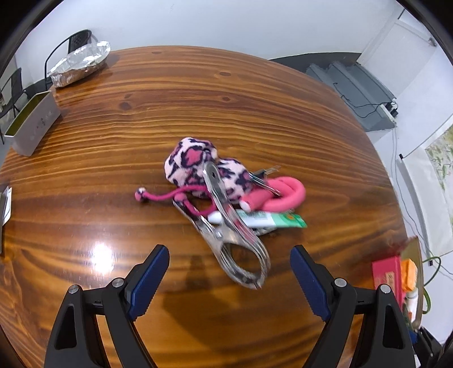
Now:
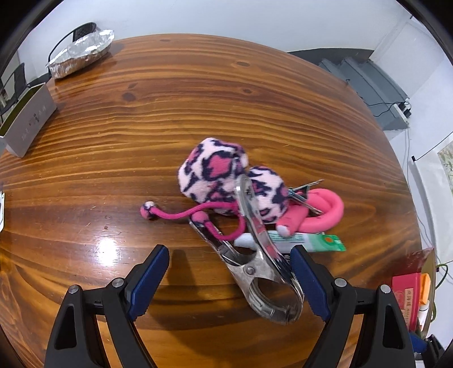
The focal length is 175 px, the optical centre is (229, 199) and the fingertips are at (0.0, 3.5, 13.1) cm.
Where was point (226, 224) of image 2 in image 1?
[202, 204]
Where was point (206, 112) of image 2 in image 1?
[189, 118]
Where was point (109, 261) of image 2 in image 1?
[108, 238]
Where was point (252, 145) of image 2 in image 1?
[226, 144]
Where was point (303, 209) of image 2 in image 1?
[266, 192]
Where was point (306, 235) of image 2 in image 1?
[268, 213]
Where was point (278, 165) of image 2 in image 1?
[249, 159]
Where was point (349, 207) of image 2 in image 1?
[318, 196]
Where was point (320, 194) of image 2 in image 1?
[284, 181]
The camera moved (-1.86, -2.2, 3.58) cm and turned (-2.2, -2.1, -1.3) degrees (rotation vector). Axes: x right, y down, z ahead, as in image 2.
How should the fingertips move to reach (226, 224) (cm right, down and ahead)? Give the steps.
Same point in image 1: (202, 204)
Lens distortion: small
Without the rotation = (202, 204) rotated by (2.2, 2.1, 1.3) degrees = (209, 197)
Disparity in y = 197 - 224 = -27 px
Pixels from centre = 197 - 199 = -2 px
Depth = (focal length × move down - pixels from centre × move ahead) / disparity = (175 × (-2.2) - (-2) × 3.58) / (-27) = (-385 - (-7.16)) / (-27) = -377.84 / (-27) = 14.0 cm
Right of the camera = (x - centre x) × depth / focal length = (226 - 229) × 14.0 / 175 = -0.2 cm
Down from the camera = (y - centre y) × depth / focal length = (224 - 199) × 14.0 / 175 = 2.0 cm
From the fingertips = (right, down, depth) - fingertips = (-0.2, 2.0, 14.0) - (0.0, 3.5, 13.1) = (-0.2, -1.5, 0.9) cm
Between the fingers? maybe
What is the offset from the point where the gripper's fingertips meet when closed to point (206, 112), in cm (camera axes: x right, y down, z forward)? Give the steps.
Same point in image 1: (189, 118)
Lens distortion: small
Without the rotation = (189, 118) rotated by (2.2, 2.1, 1.3) degrees = (197, 110)
Disparity in x = 197 - 206 = -9 px, too small to triangulate
Depth ≈ 19.2 cm
Right of the camera ≈ -2.8 cm
Down from the camera ≈ -10.5 cm
From the fingertips = (right, down, depth) - fingertips = (-2.8, -10.5, 19.2) - (0.0, 3.5, 13.1) = (-2.8, -14.0, 6.1) cm
Between the fingers? no
